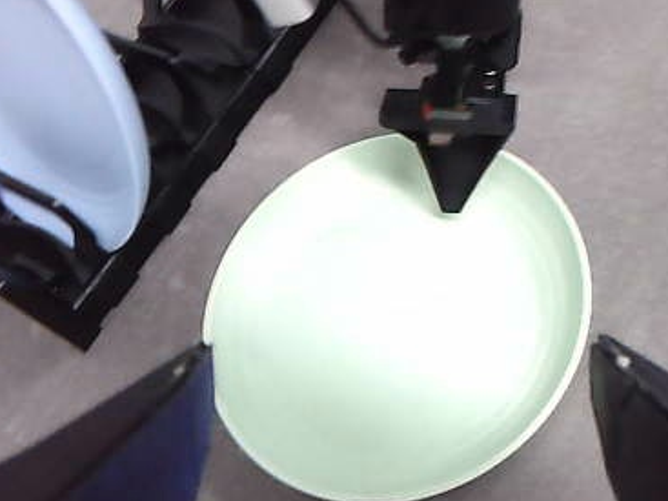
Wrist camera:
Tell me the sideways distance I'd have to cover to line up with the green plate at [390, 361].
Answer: Maybe 7 millimetres to the left.
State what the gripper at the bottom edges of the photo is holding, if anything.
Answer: The gripper's jaws are open and do not appear to be holding anything.
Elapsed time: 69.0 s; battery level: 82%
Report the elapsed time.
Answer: 69.0 s
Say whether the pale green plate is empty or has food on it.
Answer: Empty, no food on it
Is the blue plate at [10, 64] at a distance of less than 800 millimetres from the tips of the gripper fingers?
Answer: yes
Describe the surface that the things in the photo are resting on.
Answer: A plain greyish surface
